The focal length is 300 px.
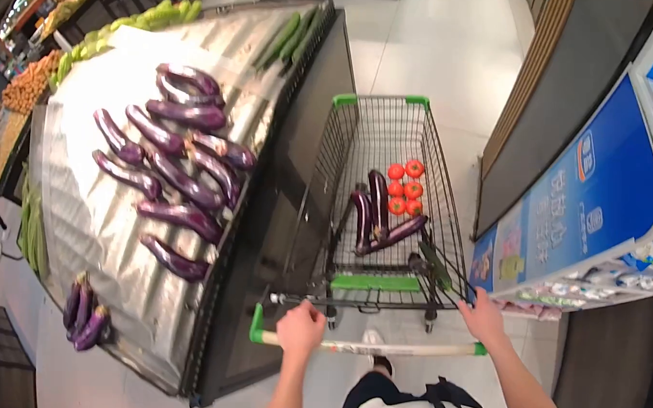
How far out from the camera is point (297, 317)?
595 mm

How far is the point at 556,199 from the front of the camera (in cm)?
58.5

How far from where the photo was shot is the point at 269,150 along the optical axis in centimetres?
85.3

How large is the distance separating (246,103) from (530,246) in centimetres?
97.0

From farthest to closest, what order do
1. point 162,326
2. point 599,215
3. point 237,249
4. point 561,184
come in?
point 237,249 > point 162,326 > point 561,184 > point 599,215

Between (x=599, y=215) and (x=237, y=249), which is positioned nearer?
(x=599, y=215)

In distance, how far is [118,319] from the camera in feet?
2.281

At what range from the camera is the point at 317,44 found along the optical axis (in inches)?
40.09

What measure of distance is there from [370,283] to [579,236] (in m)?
0.585

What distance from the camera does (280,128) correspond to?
2.915 feet

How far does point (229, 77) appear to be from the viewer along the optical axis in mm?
877

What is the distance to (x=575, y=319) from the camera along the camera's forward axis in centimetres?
104.3

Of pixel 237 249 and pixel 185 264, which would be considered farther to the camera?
pixel 237 249

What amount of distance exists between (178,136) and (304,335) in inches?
25.15

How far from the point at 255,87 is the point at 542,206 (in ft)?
3.134

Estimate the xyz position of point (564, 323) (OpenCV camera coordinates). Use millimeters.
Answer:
(1245, 652, 1101)

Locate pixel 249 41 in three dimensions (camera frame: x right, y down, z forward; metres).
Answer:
(-0.289, -0.582, 0.931)

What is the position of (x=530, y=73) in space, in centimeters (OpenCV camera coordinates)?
(71.5, -47.1, 79.3)

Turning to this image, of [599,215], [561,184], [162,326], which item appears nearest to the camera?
[599,215]

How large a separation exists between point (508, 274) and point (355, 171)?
28.75 inches

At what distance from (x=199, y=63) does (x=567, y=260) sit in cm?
120.5

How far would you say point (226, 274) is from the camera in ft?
2.539
